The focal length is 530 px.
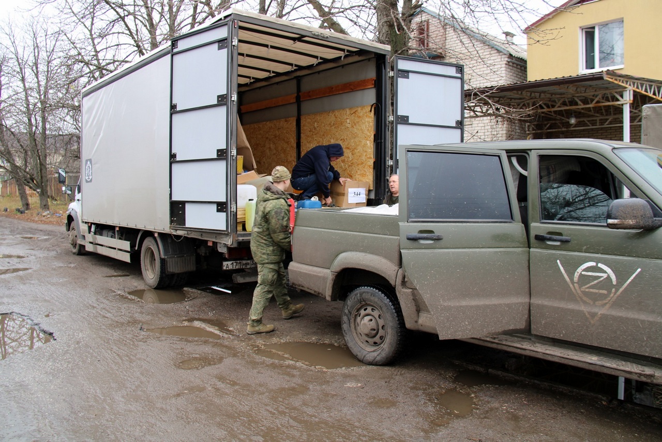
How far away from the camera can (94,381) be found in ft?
14.7

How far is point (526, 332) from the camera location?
13.2 feet

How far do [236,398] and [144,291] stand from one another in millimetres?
4625

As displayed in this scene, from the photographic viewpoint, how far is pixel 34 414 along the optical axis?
150 inches

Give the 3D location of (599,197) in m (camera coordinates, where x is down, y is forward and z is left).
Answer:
(-0.17, 3.85, -1.97)

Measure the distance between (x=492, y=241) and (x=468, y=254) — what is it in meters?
0.22

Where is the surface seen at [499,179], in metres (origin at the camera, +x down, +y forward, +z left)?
(-0.34, 4.29, -1.38)

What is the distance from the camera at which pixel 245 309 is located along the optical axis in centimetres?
705

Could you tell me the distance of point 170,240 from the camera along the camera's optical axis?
25.8 feet

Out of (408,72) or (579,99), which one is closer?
(408,72)

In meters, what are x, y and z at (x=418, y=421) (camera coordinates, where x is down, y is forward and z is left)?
(1.41, 3.70, -0.61)

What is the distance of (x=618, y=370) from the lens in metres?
3.43

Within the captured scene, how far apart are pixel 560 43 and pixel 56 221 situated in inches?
808

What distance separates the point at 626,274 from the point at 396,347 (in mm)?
1897

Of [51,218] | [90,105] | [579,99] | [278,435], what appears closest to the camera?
[278,435]

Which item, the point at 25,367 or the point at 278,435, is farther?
the point at 25,367

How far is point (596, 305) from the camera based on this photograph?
3602 mm

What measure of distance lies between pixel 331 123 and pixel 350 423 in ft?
20.0

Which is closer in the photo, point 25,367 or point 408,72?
point 25,367

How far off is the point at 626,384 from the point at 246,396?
3.13m

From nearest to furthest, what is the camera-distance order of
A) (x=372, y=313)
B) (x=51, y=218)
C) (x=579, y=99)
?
(x=372, y=313) → (x=579, y=99) → (x=51, y=218)

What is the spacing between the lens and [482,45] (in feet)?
68.4

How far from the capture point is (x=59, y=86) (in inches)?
750
